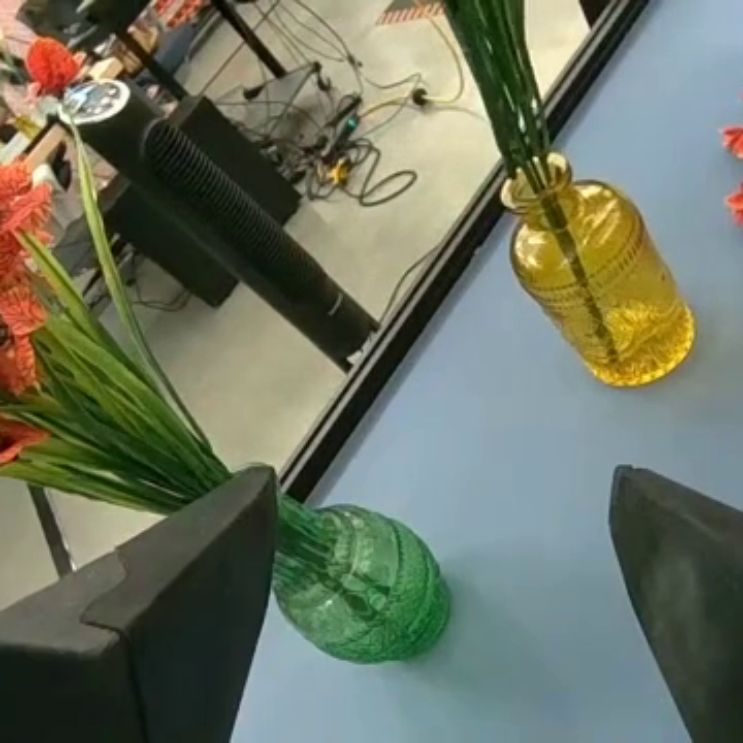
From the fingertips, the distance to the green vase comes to 8.3 inches.
